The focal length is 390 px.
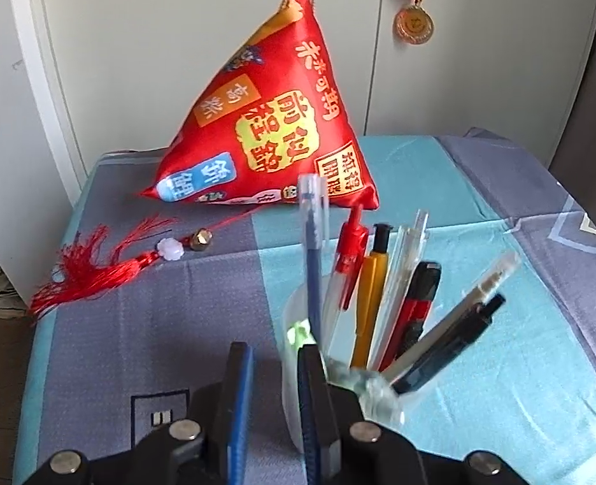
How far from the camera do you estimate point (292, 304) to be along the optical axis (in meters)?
0.173

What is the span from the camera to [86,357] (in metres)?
0.236

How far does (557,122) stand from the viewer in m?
0.753

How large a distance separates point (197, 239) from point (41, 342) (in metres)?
0.152

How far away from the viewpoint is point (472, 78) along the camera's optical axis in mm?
648

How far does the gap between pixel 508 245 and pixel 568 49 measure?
0.633 m

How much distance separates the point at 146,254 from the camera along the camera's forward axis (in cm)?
30.1

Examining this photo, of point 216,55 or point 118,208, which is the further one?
point 216,55

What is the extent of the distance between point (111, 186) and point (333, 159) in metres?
0.235

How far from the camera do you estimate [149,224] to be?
13.25 inches

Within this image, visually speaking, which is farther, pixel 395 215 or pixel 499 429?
pixel 395 215

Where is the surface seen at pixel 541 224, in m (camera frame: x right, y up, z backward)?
(0.267, 0.022, -0.368)

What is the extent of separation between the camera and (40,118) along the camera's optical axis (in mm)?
480

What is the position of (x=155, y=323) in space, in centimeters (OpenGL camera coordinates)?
(-10.3, -5.8, -26.4)

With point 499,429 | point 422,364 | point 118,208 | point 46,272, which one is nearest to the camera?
point 422,364

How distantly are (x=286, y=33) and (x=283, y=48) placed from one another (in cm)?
1.5

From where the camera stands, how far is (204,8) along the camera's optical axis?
49.0cm

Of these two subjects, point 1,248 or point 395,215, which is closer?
point 395,215

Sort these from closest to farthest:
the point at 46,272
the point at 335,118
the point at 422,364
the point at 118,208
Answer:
the point at 422,364
the point at 335,118
the point at 118,208
the point at 46,272

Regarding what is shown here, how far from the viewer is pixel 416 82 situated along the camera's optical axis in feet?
2.105

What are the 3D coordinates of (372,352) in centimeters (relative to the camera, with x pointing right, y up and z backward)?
(3.7, -5.4, -18.4)

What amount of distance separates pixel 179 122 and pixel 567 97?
2.769ft

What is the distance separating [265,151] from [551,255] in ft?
0.973
